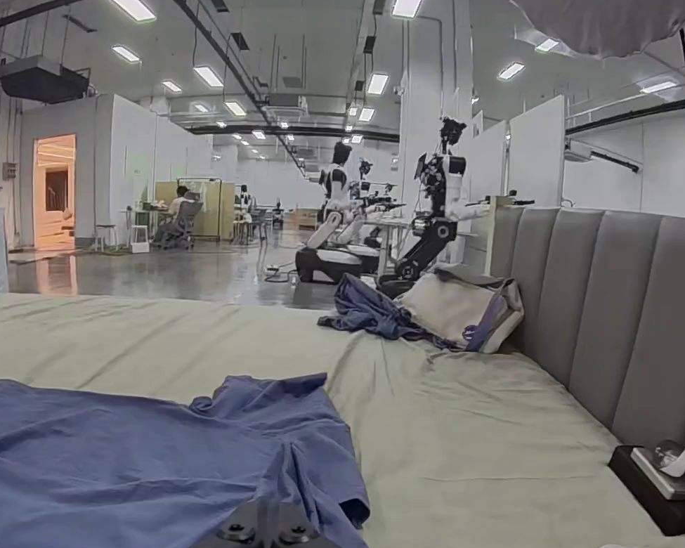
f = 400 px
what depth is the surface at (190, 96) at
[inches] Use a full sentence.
In camera coordinates, the surface at (190, 96) has a depth of 284.0 in.
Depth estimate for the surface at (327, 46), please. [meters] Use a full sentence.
In camera coordinates, the surface at (327, 46) has a depth of 7.390 m.
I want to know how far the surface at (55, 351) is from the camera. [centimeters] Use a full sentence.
The z-distance from the camera to the surface at (55, 351) is 63.3 cm.
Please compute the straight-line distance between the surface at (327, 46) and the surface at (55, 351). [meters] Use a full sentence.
From the surface at (327, 46) to the surface at (55, 351) it is 8.270 m.
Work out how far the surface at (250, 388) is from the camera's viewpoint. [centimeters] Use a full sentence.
The surface at (250, 388) is at a depth of 56.0 cm.
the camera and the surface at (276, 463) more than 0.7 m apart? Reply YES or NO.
NO
